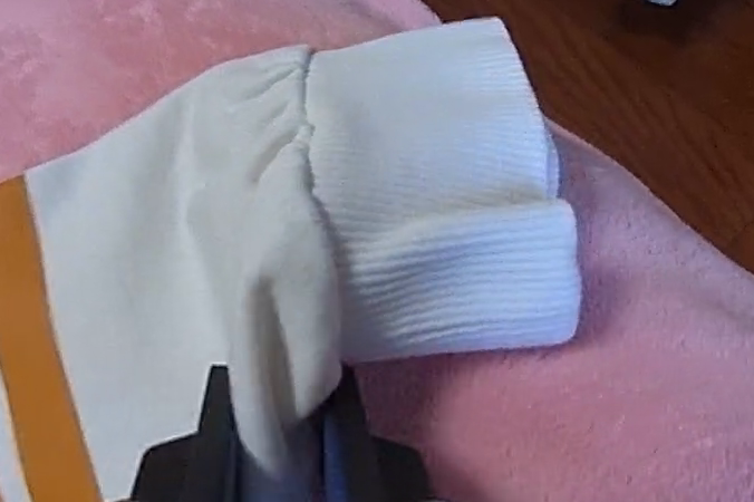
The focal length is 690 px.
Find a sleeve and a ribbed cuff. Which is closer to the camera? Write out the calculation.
Sleeve: pixel (164, 244), depth: about 14.8 cm
Ribbed cuff: pixel (445, 209), depth: about 12.1 cm
Comparison: 12.1 < 14.8
Closer to the camera: ribbed cuff
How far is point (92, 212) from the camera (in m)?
0.162
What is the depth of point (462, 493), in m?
0.109
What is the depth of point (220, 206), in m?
0.142
